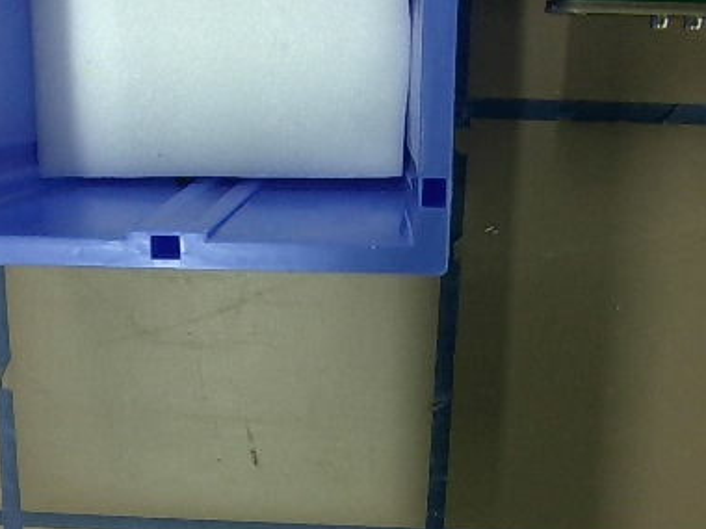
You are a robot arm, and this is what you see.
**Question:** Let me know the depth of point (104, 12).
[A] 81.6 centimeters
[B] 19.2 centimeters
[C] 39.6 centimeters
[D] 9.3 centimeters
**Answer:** C

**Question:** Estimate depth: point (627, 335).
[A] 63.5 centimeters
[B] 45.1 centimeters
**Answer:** B

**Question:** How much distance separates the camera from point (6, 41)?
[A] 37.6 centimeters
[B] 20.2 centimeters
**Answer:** A

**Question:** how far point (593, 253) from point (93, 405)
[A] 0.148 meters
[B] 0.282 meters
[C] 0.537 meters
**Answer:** B

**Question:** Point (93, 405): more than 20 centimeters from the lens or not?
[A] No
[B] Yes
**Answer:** B

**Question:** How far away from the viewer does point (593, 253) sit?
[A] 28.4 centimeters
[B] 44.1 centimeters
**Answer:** B

